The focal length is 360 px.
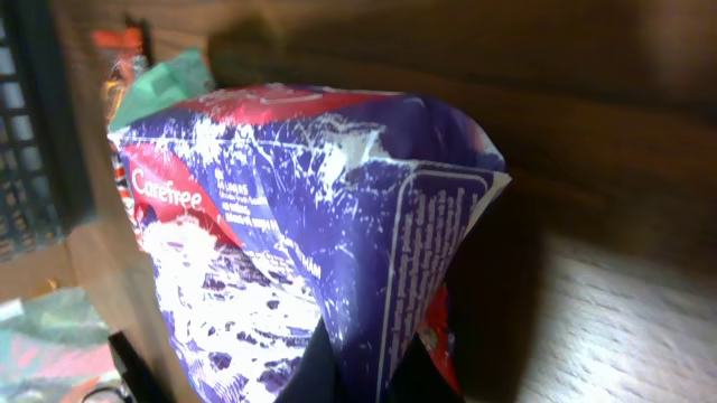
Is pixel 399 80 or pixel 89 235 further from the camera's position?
pixel 89 235

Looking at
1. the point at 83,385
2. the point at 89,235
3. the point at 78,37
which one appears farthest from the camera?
the point at 83,385

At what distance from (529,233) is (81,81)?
0.47 m

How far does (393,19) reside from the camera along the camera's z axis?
0.11 m

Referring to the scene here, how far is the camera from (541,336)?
104mm

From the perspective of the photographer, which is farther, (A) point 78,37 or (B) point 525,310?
(A) point 78,37

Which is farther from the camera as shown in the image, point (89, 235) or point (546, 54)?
point (89, 235)

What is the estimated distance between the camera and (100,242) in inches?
21.04

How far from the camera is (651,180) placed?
0.257 ft

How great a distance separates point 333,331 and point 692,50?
8.7 centimetres

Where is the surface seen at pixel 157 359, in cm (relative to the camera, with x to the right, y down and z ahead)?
(-25.2, 20.4, 46.0)

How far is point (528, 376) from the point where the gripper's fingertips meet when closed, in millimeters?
58

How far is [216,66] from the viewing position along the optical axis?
19.1 centimetres

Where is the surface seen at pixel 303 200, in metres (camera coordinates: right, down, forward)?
(-0.010, 0.000, 0.067)

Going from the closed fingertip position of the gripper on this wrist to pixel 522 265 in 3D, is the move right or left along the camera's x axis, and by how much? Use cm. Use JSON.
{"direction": "right", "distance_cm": 4.8}

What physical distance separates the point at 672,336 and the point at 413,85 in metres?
0.09

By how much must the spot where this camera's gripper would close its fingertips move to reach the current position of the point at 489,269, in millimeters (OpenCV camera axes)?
(41, -14, 15)

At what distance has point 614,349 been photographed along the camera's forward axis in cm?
9.1

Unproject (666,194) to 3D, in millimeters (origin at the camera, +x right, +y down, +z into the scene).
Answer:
(67, -1, 77)

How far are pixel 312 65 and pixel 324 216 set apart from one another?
0.317 feet

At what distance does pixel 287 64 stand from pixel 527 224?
11.2cm

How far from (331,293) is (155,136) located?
7.7 cm

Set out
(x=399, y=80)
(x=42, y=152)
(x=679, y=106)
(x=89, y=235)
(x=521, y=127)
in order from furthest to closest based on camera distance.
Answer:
1. (x=89, y=235)
2. (x=42, y=152)
3. (x=399, y=80)
4. (x=521, y=127)
5. (x=679, y=106)

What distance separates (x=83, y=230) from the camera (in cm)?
61.2

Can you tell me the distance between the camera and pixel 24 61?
0.40 m

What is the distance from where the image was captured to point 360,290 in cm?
6.1

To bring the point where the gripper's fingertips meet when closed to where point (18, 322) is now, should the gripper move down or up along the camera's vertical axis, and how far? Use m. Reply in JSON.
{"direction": "down", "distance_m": 0.241}
